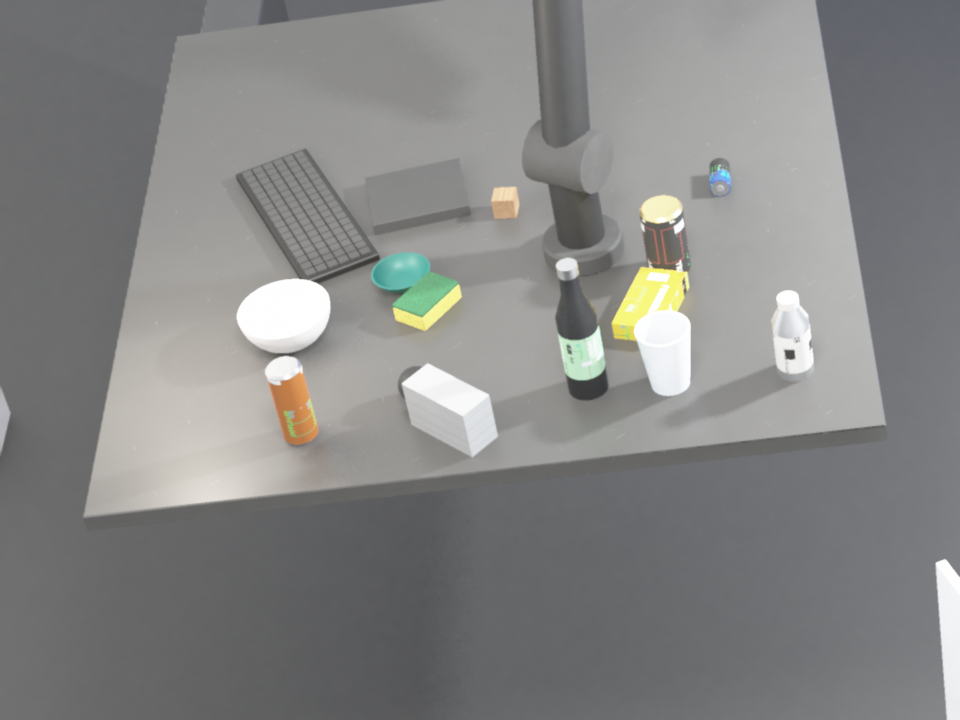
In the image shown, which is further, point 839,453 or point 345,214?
point 839,453

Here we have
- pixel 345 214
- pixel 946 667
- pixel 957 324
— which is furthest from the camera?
pixel 957 324

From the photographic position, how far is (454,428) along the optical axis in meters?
3.676

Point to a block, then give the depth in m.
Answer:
(450, 410), 3.654 m

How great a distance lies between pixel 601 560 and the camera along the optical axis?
15.495ft

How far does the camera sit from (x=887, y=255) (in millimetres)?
5277

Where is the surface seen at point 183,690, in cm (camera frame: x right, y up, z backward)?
(-54.1, -60.3, -464.2)

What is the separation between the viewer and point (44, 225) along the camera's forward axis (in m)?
5.874

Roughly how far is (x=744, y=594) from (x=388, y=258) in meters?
1.012

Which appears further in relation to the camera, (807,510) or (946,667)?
(807,510)

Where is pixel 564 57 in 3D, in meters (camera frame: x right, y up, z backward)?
(0.125, 0.448, -3.774)

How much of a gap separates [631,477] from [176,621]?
0.907m

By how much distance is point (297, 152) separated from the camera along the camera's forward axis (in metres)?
4.340

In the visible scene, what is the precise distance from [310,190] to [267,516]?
0.943 m

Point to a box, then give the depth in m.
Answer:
(649, 298), 3.854 m

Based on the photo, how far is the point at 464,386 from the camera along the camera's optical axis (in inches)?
145.15

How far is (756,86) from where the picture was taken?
4.295 meters

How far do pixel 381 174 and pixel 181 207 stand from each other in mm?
349

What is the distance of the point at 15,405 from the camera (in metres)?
5.373
